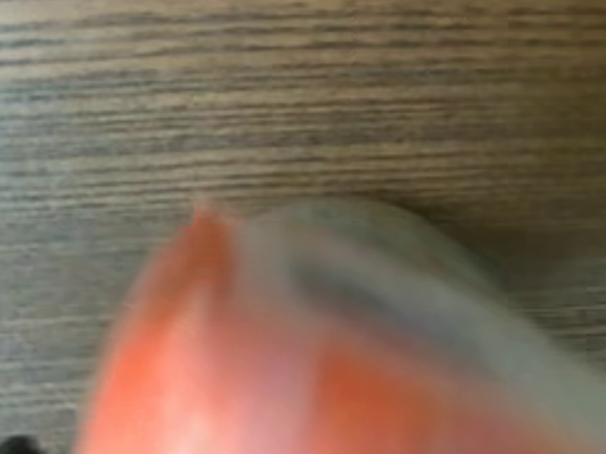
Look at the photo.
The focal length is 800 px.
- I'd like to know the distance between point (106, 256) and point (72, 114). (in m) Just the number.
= 0.03
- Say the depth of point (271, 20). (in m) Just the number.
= 0.15
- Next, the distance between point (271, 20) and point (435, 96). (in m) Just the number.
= 0.03
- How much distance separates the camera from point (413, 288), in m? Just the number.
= 0.15
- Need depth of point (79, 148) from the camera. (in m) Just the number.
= 0.15
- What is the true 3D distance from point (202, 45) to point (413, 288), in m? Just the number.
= 0.06
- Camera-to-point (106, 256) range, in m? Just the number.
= 0.16
